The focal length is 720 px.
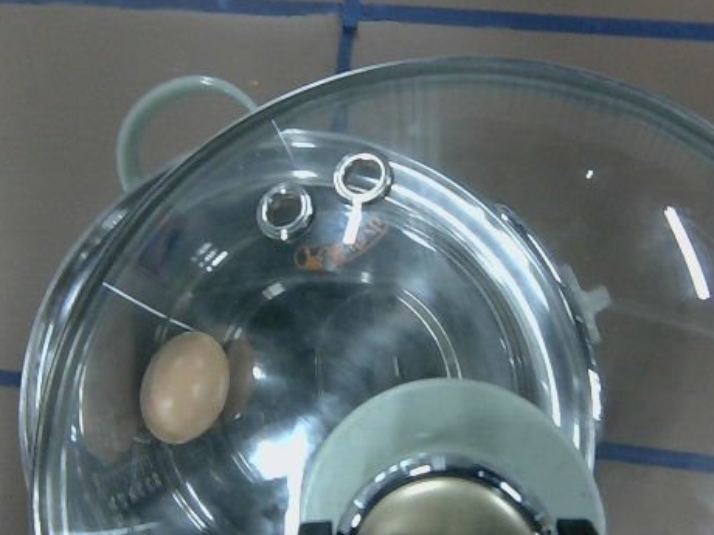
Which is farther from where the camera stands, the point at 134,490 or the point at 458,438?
the point at 134,490

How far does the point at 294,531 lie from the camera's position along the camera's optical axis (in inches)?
9.41

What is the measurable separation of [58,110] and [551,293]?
35.3 centimetres

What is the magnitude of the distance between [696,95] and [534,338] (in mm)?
240

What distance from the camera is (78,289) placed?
0.694ft

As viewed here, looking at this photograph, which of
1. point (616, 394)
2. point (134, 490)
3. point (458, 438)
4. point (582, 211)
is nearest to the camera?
point (458, 438)

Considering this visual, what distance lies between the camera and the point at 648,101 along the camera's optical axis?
198 millimetres

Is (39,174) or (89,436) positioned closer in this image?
(89,436)

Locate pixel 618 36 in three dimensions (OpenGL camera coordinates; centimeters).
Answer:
(14.7, 13.0, -40.0)

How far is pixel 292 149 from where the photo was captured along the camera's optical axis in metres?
0.219

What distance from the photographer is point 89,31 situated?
454 millimetres

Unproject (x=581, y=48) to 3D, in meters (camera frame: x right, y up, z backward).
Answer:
(0.127, 0.124, -0.404)

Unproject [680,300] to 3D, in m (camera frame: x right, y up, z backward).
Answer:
(0.180, -0.018, -0.389)

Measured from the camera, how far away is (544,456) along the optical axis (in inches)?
6.35

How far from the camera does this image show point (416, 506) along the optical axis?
0.465ft

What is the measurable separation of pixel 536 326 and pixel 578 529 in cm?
9.6

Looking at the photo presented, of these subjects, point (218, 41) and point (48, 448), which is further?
point (218, 41)

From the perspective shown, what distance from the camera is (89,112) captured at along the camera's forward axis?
45.4cm

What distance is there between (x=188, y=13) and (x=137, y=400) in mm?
288

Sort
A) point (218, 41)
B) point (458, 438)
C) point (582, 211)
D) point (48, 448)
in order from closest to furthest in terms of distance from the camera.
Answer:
1. point (458, 438)
2. point (48, 448)
3. point (582, 211)
4. point (218, 41)

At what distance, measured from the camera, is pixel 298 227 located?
23.5 cm

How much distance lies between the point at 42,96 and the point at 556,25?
1.027 ft
